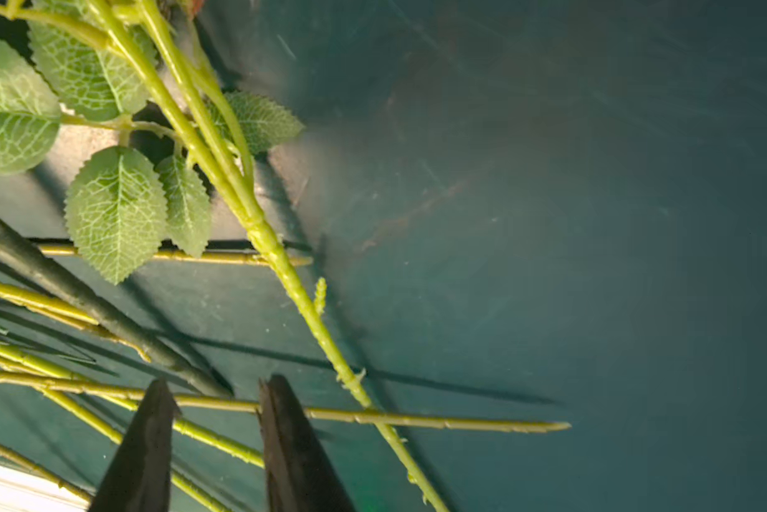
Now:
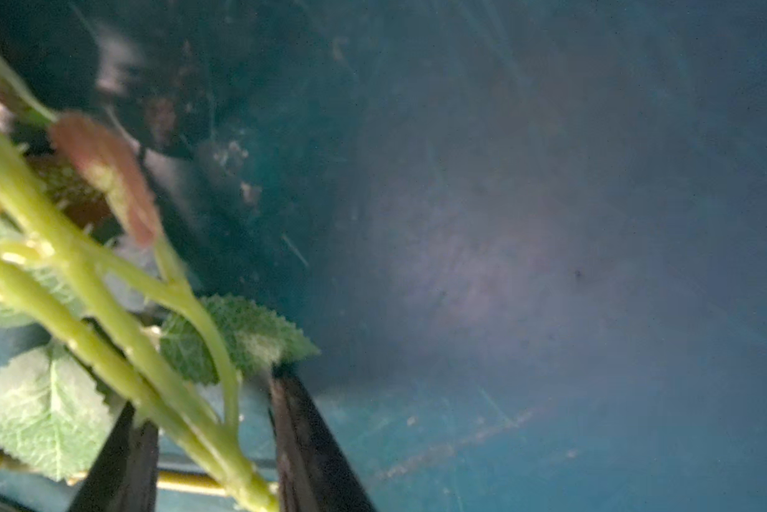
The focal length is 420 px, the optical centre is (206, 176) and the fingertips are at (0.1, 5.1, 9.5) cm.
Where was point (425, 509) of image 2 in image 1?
[392, 282]
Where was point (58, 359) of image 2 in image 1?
[124, 154]
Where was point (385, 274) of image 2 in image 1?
[348, 62]
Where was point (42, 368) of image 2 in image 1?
[113, 161]
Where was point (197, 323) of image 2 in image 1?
[223, 110]
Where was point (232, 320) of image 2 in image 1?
[241, 111]
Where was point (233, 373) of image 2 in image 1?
[248, 151]
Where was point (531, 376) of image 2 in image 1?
[456, 149]
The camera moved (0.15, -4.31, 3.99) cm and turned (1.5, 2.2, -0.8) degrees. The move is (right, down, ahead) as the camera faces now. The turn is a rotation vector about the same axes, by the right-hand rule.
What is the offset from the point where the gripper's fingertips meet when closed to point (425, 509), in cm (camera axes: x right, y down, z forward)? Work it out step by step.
In image 1: (392, 282)
Lens distortion: small
Corrected for the turn = (392, 282) rotated by (-1.5, -2.2, 0.8) degrees = (373, 294)
Shift in y = 294 - 509 = -215 px
Pixels from centre = 294 - 176 = 118 px
Depth = (focal length * move down - pixels from centre * move ahead) / shift = (420 * (-4.31) - 118 * 3.99) / (-215) = (-1810.2 - 470.82) / (-215) = -2281.02 / (-215) = 10.6 cm
Right of the camera: about 5.5 cm
Down from the camera: about 7.9 cm
From the fingertips = (right, down, depth) - fingertips = (5.5, 7.9, 10.6) - (0.1, 5.1, 9.5) = (5.4, 2.8, 1.1) cm
Would the fingertips close on that exact spot? no
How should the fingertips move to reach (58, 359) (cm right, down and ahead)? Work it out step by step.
In image 1: (124, 154)
Lens distortion: small
Corrected for the turn = (124, 154) rotated by (-1.5, -2.2, 0.8) degrees = (107, 164)
Shift in y = 164 - 359 = -195 px
Pixels from centre = 164 - 176 = -12 px
Depth = (focal length * move down - pixels from centre * move ahead) / shift = (420 * (-4.31) - (-12) * 3.99) / (-195) = (-1810.2 - (-47.88)) / (-195) = -1762.32 / (-195) = 9.0 cm
Right of the camera: about -3.2 cm
Down from the camera: about 3.7 cm
From the fingertips = (right, down, depth) - fingertips = (-3.2, 3.7, 9.0) - (0.1, 5.1, 9.5) = (-3.3, -1.4, -0.5) cm
Would the fingertips close on that exact spot? maybe
